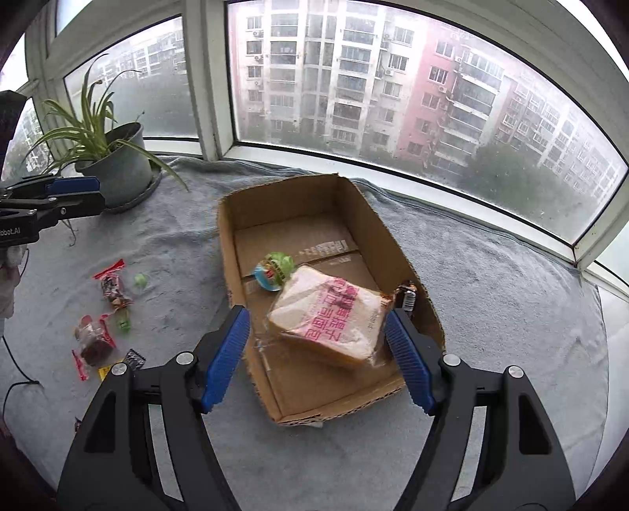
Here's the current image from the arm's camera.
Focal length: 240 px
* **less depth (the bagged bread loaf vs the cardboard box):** the bagged bread loaf
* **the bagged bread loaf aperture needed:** 0.101 m
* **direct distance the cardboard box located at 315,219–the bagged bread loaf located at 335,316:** 0.163 m
